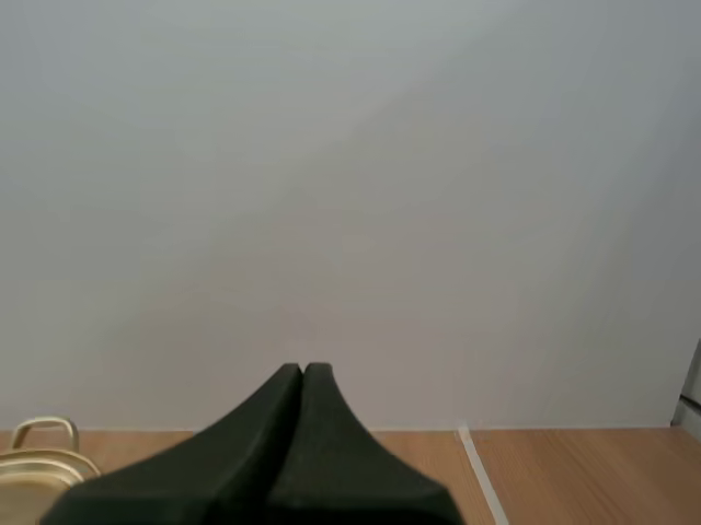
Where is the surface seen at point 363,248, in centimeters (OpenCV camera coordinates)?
(1.0, -1.8, 42.5)

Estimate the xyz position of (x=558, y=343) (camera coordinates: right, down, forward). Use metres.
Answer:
(0.227, 0.085, 0.467)

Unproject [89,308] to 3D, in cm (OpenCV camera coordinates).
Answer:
(-28.1, 4.5, 44.8)

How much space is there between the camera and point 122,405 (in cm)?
49.0

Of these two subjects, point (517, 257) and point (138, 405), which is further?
point (138, 405)

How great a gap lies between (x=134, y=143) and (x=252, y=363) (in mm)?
254

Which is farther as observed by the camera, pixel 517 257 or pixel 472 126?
pixel 517 257

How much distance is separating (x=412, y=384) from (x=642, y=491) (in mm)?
250

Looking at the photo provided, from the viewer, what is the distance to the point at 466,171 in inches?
15.62

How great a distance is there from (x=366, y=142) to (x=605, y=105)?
0.215 metres

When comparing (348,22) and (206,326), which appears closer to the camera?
(348,22)

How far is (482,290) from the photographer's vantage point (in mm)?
442

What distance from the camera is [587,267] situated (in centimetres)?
43.2

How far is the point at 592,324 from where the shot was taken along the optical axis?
0.457 metres

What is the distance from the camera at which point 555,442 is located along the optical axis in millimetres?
489

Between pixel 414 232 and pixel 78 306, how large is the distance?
361 millimetres

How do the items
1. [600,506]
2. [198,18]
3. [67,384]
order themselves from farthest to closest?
[67,384] > [600,506] > [198,18]

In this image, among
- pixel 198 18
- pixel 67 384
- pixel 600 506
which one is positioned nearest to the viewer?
pixel 198 18

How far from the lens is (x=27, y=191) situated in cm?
40.2

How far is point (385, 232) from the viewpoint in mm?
419

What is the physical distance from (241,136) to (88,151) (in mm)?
145

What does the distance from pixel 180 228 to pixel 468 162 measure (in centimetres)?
28.4

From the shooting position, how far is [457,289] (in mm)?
442
